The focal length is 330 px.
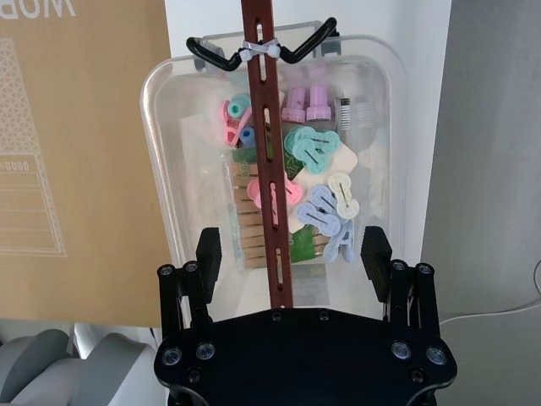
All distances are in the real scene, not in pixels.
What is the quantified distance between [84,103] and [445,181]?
3.357 feet

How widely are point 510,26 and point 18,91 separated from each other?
1132mm

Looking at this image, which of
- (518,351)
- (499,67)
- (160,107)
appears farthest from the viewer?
(518,351)

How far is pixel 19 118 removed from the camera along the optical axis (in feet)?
1.509

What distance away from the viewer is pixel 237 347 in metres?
0.111

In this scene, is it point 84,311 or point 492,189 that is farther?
point 492,189

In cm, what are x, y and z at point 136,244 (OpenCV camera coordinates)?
(-19.9, 6.2, 49.9)

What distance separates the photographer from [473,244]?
1135 mm

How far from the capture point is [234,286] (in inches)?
17.23

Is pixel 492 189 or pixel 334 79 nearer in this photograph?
pixel 334 79

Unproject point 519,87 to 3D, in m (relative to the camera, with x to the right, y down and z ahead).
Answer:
(0.717, -0.333, 0.939)

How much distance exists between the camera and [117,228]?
0.495 m

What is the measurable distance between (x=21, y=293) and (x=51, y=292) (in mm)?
60

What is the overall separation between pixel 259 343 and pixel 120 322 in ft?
1.724

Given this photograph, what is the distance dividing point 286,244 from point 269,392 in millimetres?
145

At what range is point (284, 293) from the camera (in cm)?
25.0

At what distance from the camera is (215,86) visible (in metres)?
0.362

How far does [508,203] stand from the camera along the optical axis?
106.6 cm

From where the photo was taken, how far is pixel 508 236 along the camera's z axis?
1.111m

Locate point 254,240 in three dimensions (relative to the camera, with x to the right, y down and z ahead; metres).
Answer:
(-0.016, 0.043, 0.386)

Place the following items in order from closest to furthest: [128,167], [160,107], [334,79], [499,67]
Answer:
1. [160,107]
2. [334,79]
3. [128,167]
4. [499,67]

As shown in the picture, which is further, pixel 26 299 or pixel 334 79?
pixel 26 299

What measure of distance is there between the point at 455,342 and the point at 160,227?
3.882ft
